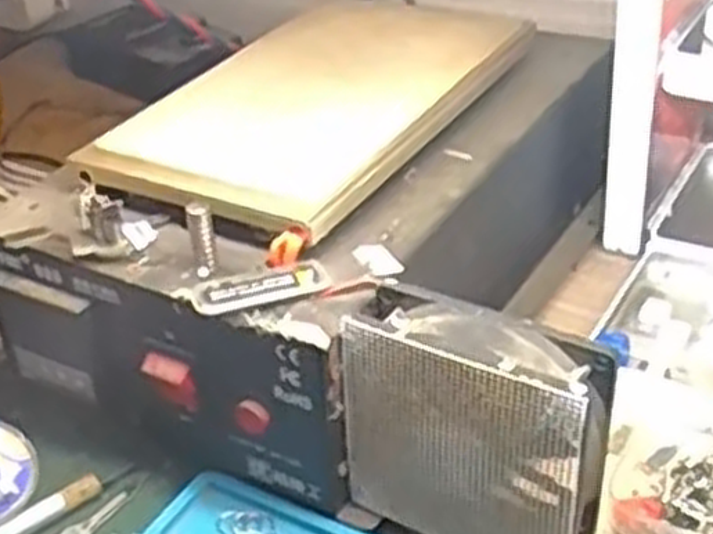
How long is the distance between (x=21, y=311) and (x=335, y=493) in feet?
0.465

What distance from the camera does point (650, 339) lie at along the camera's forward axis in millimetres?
442

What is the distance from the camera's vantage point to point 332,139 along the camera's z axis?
0.408m

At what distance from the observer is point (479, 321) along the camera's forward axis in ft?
1.052

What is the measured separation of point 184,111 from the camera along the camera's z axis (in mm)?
440

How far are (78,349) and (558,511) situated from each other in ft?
0.614

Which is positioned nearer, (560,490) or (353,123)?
(560,490)

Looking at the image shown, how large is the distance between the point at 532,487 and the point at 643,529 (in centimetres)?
6.0

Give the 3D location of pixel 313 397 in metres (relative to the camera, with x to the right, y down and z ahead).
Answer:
(-0.014, 0.043, 0.339)

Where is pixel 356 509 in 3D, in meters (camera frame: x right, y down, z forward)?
(0.000, 0.086, 0.365)

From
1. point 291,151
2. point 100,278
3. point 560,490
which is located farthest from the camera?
point 291,151

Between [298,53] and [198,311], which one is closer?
[198,311]

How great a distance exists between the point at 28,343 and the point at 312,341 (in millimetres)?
141

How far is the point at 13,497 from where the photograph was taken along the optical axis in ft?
1.268

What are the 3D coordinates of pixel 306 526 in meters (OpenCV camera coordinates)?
(-0.018, 0.092, 0.366)

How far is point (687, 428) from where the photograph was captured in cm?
39.8

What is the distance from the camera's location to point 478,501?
0.334 meters

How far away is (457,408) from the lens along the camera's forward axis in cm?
31.6

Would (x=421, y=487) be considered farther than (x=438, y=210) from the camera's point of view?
No

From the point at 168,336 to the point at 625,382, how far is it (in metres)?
0.183

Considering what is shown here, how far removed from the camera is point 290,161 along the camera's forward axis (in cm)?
40.0

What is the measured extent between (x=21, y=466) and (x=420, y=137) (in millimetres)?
200

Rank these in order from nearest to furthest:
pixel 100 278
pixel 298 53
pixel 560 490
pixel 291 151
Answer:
pixel 560 490 → pixel 100 278 → pixel 291 151 → pixel 298 53
